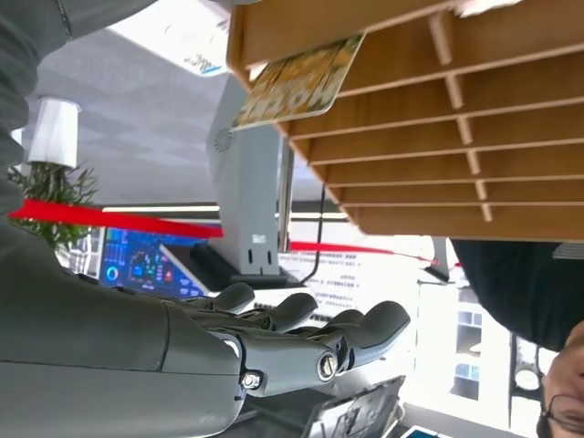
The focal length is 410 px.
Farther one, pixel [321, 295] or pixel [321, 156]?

pixel [321, 295]

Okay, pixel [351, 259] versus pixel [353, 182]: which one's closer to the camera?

pixel [353, 182]

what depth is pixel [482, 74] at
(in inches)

7.2

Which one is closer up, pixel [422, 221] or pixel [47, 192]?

pixel [422, 221]

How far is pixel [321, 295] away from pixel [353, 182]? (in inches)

208.7

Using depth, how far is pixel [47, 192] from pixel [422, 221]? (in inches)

116.2

